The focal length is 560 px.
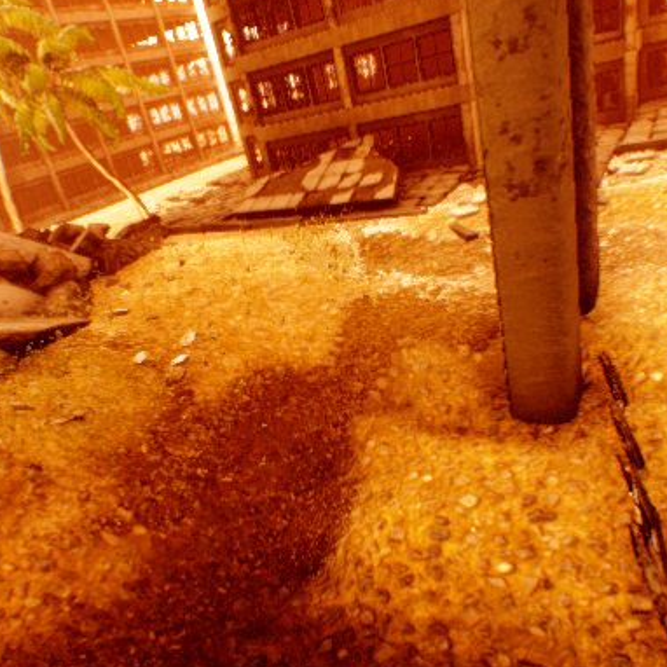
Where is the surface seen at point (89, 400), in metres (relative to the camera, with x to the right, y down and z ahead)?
(-4.49, 1.24, 10.16)

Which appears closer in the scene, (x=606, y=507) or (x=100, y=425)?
(x=606, y=507)

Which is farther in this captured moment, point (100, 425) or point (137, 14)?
point (137, 14)

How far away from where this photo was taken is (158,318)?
12.9m

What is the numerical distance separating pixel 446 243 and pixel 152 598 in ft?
40.1

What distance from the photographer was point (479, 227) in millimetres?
16807

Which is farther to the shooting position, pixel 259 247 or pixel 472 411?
pixel 259 247

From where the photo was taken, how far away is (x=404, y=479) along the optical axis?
9.97 m

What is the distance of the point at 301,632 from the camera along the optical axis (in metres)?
7.79

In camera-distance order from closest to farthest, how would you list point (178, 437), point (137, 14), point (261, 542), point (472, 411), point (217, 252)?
1. point (261, 542)
2. point (178, 437)
3. point (472, 411)
4. point (217, 252)
5. point (137, 14)

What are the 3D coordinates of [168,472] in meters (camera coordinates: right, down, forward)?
(-2.87, 2.41, 9.59)

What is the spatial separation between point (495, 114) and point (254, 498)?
7.37m

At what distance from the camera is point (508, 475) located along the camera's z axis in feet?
31.4

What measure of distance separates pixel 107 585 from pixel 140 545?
778 millimetres

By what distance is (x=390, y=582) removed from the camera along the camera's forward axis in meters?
8.13

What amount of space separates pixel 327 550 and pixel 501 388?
5.04 m

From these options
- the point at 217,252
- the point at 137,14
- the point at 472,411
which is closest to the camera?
the point at 472,411

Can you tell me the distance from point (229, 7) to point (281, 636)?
81.2 ft

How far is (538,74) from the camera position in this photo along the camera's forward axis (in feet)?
25.8

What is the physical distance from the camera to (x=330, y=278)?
14420mm

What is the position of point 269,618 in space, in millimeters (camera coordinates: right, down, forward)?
(-947, 4191, 8114)

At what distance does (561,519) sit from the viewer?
8.57m

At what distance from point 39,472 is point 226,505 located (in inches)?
119
